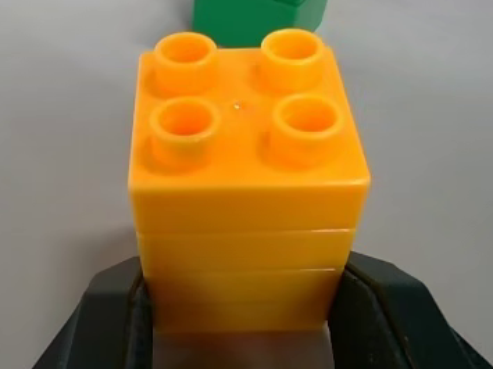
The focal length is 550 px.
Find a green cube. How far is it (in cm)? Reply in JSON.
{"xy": [236, 17], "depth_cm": 14.6}
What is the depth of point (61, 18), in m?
0.160
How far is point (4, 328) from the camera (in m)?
0.094
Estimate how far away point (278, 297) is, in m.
0.093
